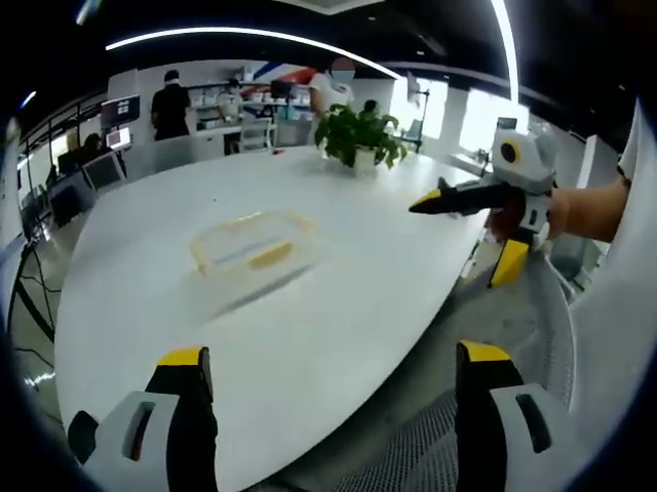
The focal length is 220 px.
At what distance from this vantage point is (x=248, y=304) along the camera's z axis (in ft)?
0.94

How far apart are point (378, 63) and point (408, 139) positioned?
14.155 ft

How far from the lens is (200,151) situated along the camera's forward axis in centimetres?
220.6

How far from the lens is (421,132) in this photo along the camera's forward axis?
202.0 centimetres

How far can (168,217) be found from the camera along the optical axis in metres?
0.45

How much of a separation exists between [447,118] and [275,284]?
598.1 centimetres

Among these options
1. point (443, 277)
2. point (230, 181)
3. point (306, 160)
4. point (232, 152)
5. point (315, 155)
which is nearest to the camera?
point (443, 277)

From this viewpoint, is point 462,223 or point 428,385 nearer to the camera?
point 428,385

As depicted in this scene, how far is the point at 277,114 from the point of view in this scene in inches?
137.01

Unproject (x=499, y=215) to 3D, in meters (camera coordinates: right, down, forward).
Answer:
(0.202, -0.037, 0.209)

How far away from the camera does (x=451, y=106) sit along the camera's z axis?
4099mm

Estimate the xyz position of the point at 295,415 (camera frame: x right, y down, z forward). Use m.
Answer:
(-0.041, 0.175, 0.172)

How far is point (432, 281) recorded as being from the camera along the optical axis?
0.37 meters

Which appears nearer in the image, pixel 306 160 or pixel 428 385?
pixel 428 385

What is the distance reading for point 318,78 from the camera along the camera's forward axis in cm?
142.2

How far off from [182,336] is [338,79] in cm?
202.9

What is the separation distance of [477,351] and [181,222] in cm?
57.8

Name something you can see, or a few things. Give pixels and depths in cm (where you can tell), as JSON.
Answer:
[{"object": "potted plant", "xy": [358, 133], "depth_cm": 73.8}, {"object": "clear food container", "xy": [253, 246]}]
